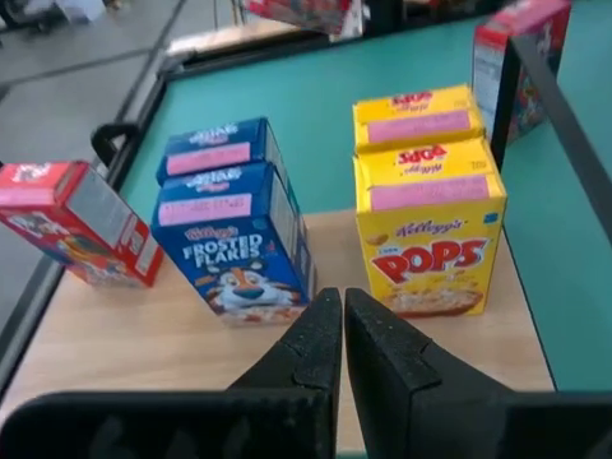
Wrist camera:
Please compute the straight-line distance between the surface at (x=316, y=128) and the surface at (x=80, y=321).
Approx. 0.334 meters.
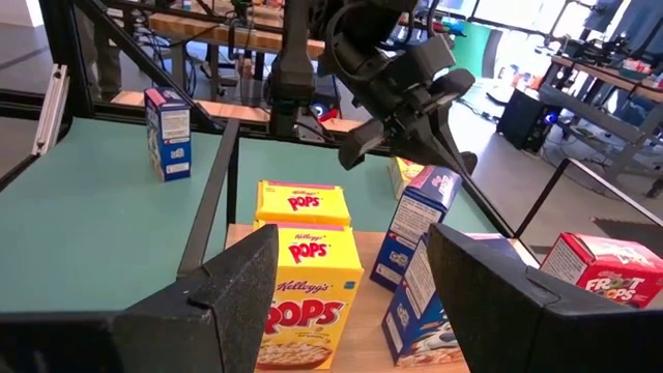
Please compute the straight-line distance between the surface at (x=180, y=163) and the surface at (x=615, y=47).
Approx. 4.295 meters.
